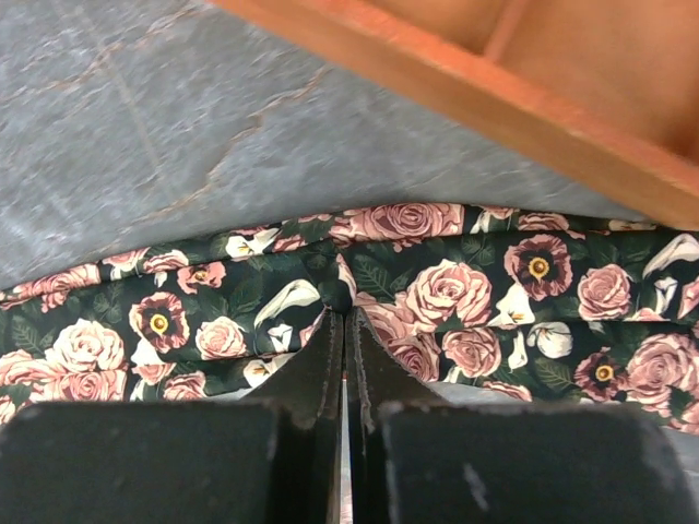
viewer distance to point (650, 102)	16.4 centimetres
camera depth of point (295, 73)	17.5 centimetres
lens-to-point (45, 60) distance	18.2 centimetres
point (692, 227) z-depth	15.3 centimetres
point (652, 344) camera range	17.2 centimetres
